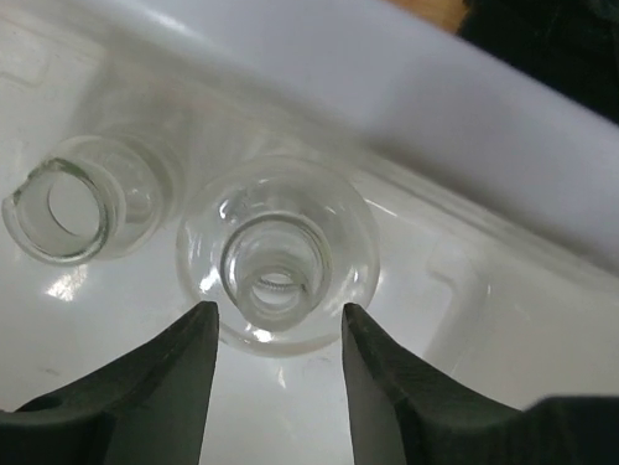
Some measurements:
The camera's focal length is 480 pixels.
What's the left-right separation from the fingertips to the white bin @ (502, 143)?
Right 1.0 inches
What's the camera's distance to the white bin @ (502, 143)?
1.8 inches
